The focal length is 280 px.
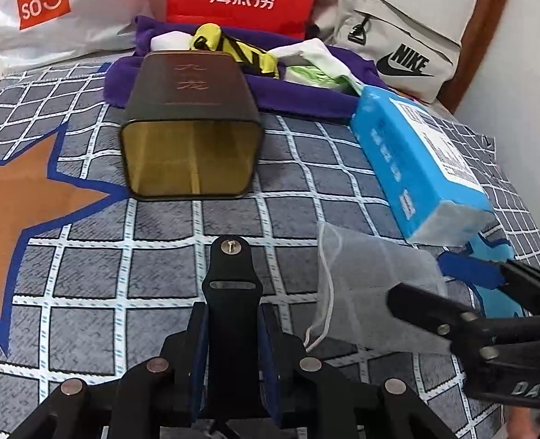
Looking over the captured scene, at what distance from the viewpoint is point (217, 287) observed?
12.2 cm

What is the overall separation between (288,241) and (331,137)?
142mm

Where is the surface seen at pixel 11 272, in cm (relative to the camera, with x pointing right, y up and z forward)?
(-14.7, -2.8, 10.9)

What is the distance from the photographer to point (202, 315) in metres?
0.104

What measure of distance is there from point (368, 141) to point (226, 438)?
0.867 ft

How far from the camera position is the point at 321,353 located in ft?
0.449

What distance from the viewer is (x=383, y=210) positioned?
22.3 cm

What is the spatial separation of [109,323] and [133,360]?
22 mm

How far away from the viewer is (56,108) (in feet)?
0.688

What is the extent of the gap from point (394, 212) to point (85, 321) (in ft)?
0.758

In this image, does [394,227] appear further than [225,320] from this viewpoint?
Yes

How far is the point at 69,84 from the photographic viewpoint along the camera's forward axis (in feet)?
0.792

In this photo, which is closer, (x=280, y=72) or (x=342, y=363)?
(x=342, y=363)

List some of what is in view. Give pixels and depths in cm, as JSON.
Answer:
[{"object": "checked bedspread", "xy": [52, 278], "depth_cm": 11.7}, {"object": "black strap", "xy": [231, 288], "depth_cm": 12.3}]

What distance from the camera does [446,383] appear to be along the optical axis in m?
0.141

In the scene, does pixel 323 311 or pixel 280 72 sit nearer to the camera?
pixel 323 311

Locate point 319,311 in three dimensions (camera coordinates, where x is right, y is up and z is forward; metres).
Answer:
(0.029, -0.051, 0.152)

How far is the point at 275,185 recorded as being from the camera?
0.205 m
